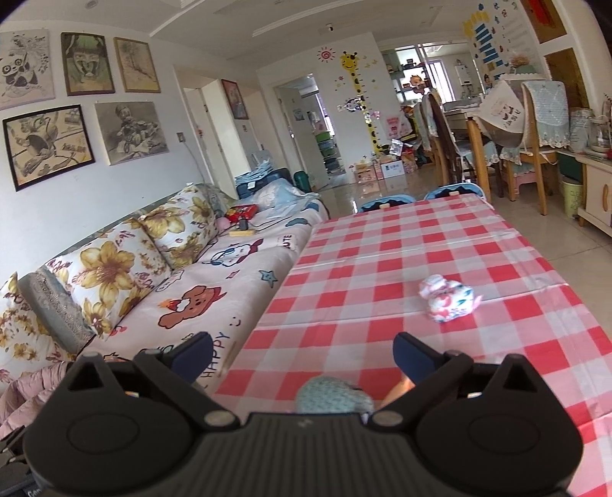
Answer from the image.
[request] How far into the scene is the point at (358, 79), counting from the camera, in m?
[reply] Roughly 3.355 meters.
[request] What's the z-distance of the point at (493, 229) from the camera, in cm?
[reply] Somewhere near 54.8 centimeters.
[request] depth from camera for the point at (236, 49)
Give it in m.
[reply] Somewhere near 2.539 meters.
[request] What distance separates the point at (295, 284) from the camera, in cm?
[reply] I'd estimate 63.0 centimeters.
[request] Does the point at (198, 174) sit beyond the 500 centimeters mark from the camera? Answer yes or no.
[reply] No
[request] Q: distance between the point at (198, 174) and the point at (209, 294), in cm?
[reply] I'd say 141.1 centimeters.
